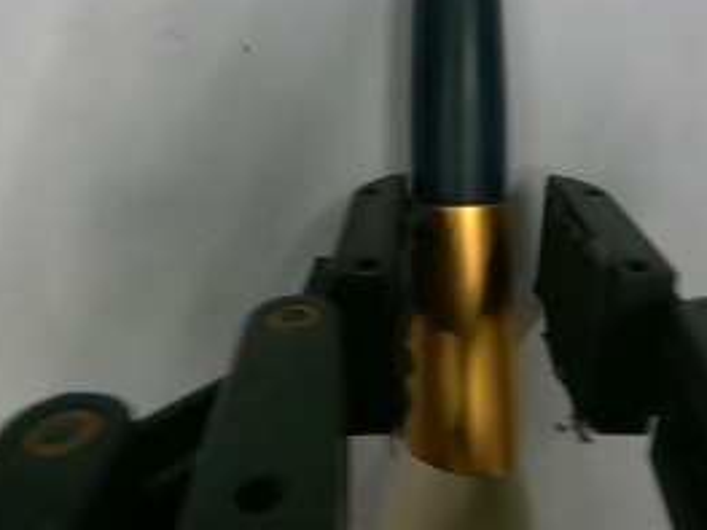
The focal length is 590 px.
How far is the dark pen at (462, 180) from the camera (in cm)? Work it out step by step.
Physical size ≈ 1.4 cm
Edges: (412, 180), (506, 180)
Size in the image = 506 - 412 = 94 px
Depth = focal length * physical size / size in the image = 590 * 1.4 / 94 = 8.8 cm
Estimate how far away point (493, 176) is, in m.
0.09
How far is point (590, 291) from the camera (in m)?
0.08
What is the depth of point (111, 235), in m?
0.12
